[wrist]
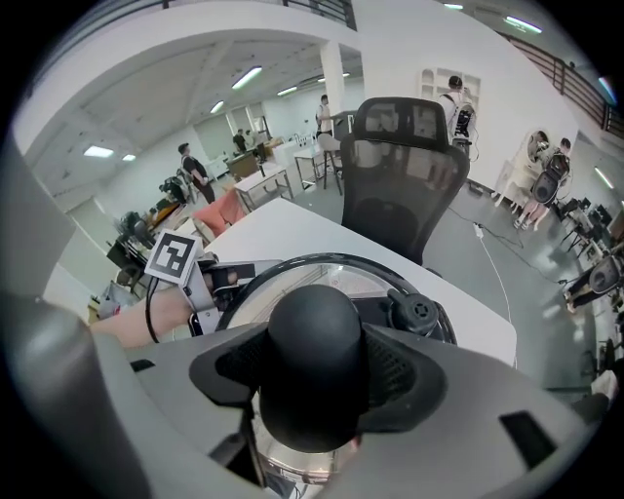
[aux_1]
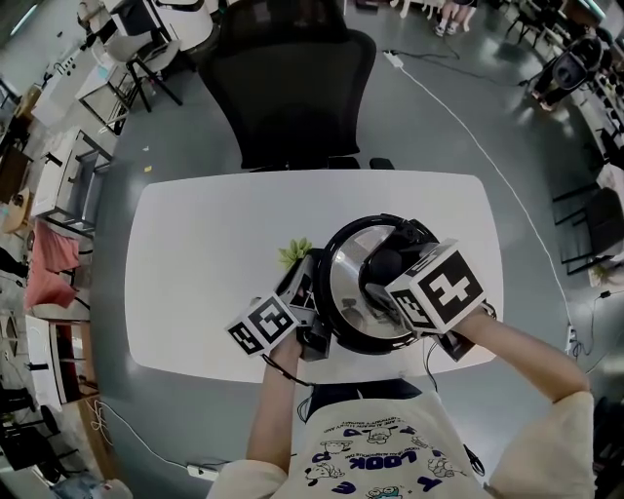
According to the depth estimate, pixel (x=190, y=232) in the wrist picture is 1.44 m from the camera.
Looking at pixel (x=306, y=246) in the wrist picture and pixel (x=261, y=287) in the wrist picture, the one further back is pixel (x=306, y=246) in the wrist picture.
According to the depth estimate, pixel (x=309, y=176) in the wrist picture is 2.81 m from the camera.
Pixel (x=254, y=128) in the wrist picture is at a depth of 4.55 m.
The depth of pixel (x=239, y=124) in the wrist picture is 4.16 m.
